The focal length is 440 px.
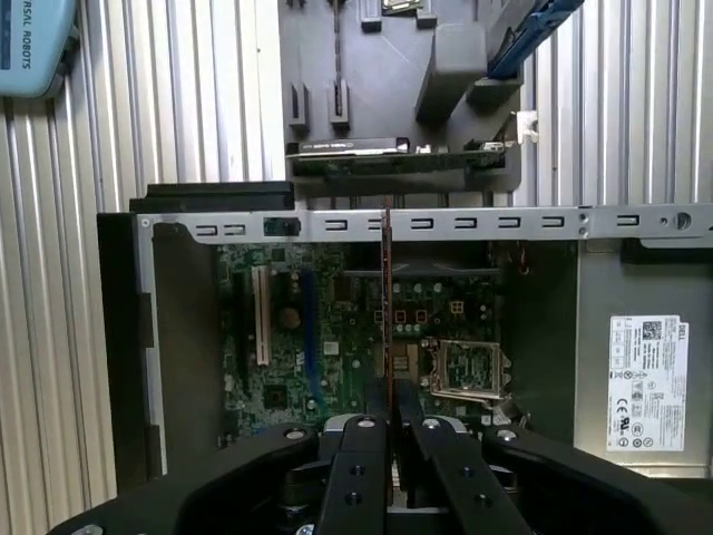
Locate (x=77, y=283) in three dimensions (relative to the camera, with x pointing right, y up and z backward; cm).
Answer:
(-26.2, -1.0, -40.8)

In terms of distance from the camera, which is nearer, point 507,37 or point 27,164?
point 507,37

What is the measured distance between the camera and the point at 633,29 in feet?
1.210

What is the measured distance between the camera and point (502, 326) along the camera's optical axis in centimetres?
38.8

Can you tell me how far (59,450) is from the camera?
16.86 inches

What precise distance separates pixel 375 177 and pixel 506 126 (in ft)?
0.414

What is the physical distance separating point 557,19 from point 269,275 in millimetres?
281

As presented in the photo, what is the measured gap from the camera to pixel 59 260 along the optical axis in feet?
1.336

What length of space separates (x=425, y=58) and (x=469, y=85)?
0.401ft

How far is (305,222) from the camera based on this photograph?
228mm

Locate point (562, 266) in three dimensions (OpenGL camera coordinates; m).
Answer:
(0.121, 0.003, -0.259)

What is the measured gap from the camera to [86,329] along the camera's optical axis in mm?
413

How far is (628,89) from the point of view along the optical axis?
0.373m

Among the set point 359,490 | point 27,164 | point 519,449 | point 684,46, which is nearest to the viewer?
point 359,490

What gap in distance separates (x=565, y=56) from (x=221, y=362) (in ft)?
1.325

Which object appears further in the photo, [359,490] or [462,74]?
[462,74]

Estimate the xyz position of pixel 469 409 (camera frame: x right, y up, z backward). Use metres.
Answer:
(0.101, -0.123, -0.394)

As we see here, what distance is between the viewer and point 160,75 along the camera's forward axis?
38.6 cm

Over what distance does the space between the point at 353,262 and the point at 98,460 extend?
0.318m

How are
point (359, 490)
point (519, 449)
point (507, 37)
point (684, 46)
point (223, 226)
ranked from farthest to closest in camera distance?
point (684, 46) > point (507, 37) > point (223, 226) > point (519, 449) > point (359, 490)

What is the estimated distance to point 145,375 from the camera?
0.808 feet

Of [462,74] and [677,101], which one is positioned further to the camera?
[677,101]

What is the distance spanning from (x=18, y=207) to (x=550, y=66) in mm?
499
